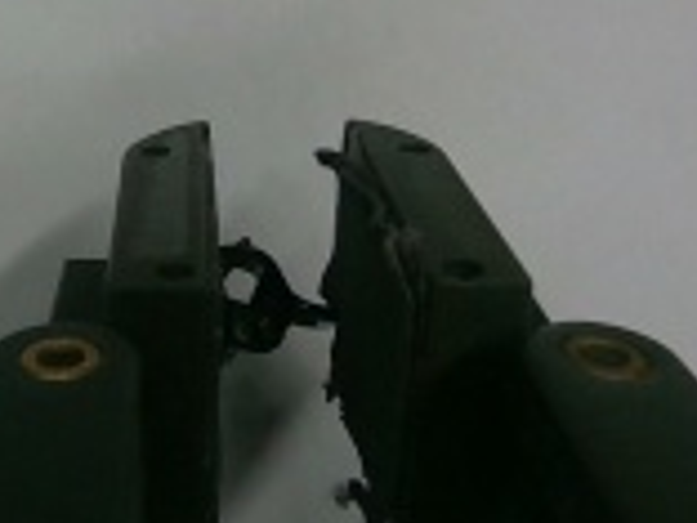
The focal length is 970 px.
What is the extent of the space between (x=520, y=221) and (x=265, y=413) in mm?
45

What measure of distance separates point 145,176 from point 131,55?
5.1 centimetres

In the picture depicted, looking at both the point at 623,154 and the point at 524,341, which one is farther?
the point at 623,154

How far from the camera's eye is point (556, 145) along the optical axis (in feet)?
0.47

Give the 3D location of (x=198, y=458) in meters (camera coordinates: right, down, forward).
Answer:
(-0.013, 0.016, 0.080)

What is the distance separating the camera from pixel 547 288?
0.439 feet

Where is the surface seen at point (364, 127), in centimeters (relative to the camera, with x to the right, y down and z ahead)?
(0.1, -1.4, 10.3)

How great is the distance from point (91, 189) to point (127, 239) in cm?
5.0

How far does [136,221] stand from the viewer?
3.33 inches

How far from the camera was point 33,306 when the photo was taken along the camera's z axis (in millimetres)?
122

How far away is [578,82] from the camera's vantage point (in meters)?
0.15

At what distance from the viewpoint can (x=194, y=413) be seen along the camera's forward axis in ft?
0.26

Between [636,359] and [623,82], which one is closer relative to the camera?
[636,359]

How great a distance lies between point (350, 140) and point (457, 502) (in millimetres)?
38

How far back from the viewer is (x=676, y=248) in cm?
13.9

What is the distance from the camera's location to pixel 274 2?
0.470 ft

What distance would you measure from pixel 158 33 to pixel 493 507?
8.6cm

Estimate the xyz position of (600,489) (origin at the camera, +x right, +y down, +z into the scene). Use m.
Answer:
(0.015, 0.014, 0.064)

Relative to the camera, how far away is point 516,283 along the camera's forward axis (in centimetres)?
7.9

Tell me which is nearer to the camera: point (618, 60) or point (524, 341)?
point (524, 341)

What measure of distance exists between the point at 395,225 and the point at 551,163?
60 millimetres
